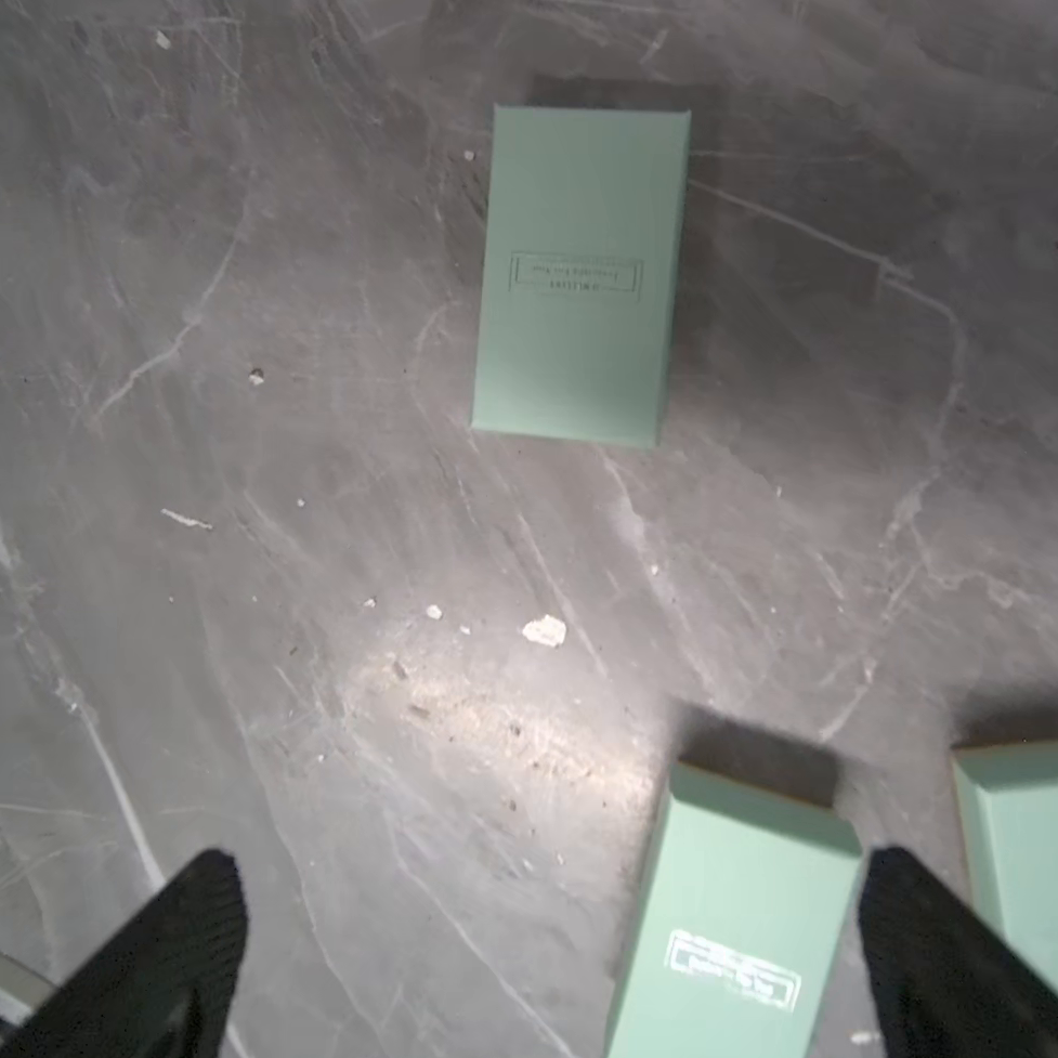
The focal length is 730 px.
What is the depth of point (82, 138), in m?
0.242
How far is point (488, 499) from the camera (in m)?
0.227
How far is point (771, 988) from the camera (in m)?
0.194
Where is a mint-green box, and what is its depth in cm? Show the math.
Location: (754, 859)
Edges: (637, 924), (827, 978)
Span in the image = √((827 − 637)² + (978 − 924)²) = 198 px
Physical span ≈ 5.0 cm
Distance = focal length × physical span / span in the image = 730 × 5.0 / 198 = 18.4 cm
